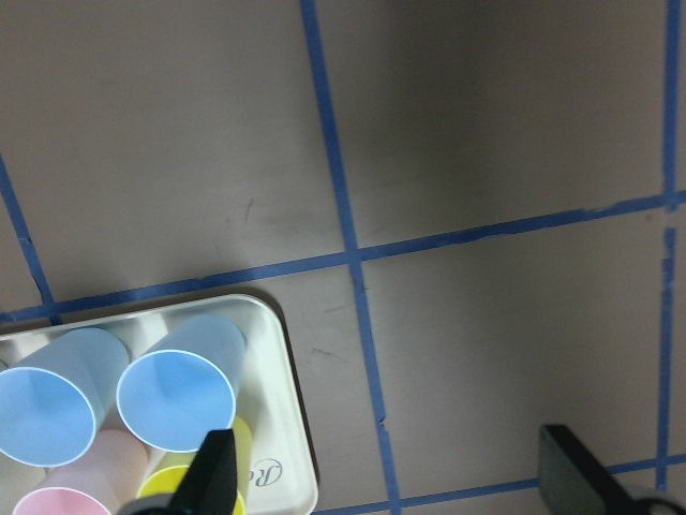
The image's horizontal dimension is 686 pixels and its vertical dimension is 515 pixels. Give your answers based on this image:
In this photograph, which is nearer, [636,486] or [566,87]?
[566,87]

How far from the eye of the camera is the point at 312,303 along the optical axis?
0.39 meters

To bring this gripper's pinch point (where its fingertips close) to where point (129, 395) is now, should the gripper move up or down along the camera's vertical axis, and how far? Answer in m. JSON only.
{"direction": "down", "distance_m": 0.031}

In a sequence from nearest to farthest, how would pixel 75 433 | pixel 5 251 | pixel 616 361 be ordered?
pixel 75 433, pixel 5 251, pixel 616 361

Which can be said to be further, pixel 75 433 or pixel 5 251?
pixel 5 251

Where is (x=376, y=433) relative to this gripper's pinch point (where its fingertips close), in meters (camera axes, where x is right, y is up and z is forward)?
(0.014, -0.093, 0.269)

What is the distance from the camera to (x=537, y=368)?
413 millimetres

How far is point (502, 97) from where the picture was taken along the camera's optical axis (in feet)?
1.14

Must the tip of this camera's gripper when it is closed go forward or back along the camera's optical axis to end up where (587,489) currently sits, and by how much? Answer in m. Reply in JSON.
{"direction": "back", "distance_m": 0.046}

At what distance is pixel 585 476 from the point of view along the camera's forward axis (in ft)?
0.38

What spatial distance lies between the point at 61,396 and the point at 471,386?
306mm

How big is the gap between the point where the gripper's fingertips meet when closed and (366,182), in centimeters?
23.2

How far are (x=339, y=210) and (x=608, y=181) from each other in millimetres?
200

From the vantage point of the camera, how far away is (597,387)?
0.42 m

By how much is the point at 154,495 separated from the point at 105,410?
0.07m

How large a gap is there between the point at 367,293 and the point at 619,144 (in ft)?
0.70

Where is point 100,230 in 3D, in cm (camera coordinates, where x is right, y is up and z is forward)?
(-18.3, 2.2, 37.0)

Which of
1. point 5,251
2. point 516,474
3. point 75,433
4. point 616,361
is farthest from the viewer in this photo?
point 516,474

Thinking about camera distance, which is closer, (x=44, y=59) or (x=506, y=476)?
(x=44, y=59)

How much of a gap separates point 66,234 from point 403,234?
0.825 feet

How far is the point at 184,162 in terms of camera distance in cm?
35.6

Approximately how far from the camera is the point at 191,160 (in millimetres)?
355

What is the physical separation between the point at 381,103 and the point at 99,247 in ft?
0.77

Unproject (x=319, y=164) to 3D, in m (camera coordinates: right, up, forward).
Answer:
(-0.019, 0.068, 0.358)

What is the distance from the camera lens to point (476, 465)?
1.448 ft

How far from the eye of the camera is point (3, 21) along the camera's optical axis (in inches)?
12.79

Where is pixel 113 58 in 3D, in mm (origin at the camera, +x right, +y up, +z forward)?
(-156, 135, 333)
